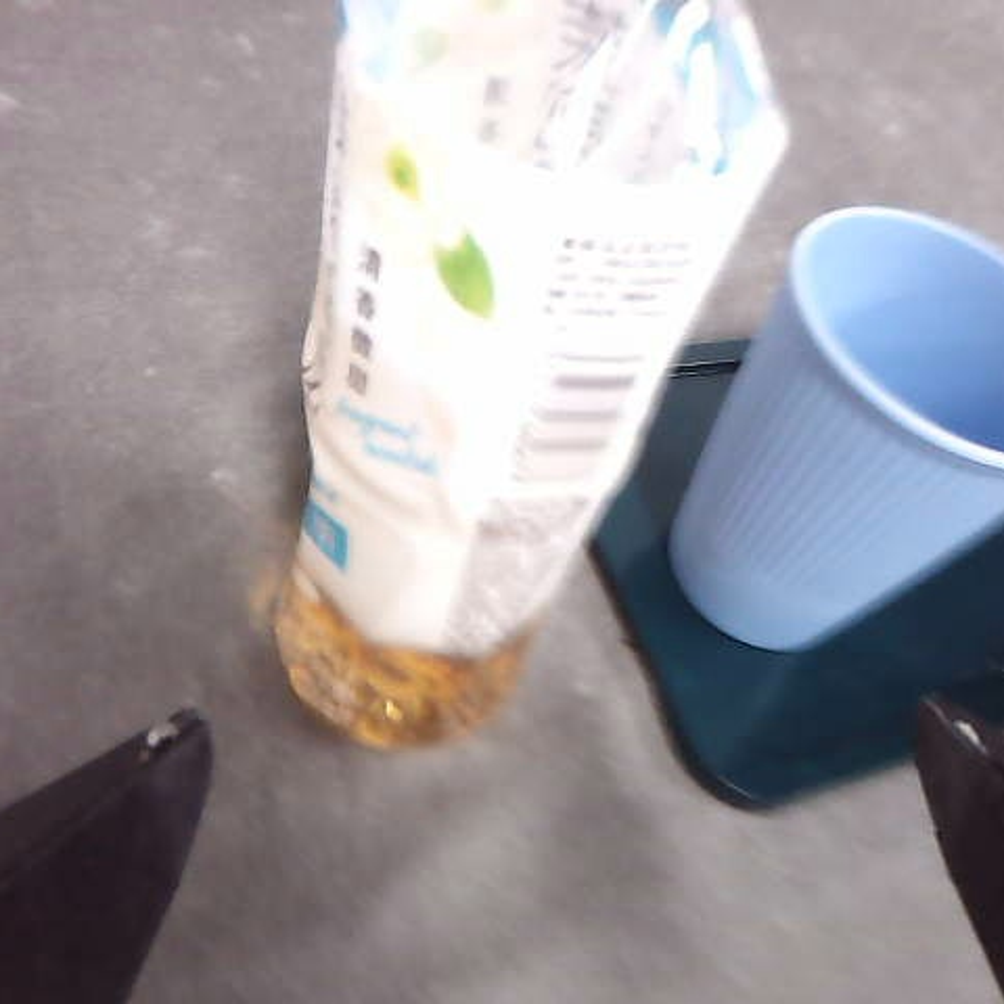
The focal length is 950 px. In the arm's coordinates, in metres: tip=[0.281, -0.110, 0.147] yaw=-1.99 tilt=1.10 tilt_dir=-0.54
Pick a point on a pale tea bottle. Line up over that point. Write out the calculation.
Pale tea bottle: at (488, 356)
Spot straight below the gripper: (443, 990)
Error right in the picture ≈ -0.017 m, ignoring height (the point only appears right of the landing spot because of the viewpoint)
Error up in the picture ≈ 0.044 m
Picture right, in the arm's axes = (cos(yaw), sin(yaw)) = (cos(-1.99), sin(-1.99)) = (-0.407, -0.913)
Picture up, in the arm's axes = (-sin(yaw), cos(yaw)) = (0.913, -0.407)
Move = error right × picture right + error up × picture up = -0.017 × (-0.407, -0.913) + 0.044 × (0.913, -0.407) = (0.047, -0.002) m
Goal = tip + move = (0.281, -0.110) + (0.047, -0.002) = (0.328, -0.112) m
Length of the move = √(0.047² + (-0.002)²) = 0.047 m
Lined up before the move (within 0.02 m)? 0.047 ≥ 0.02, so no
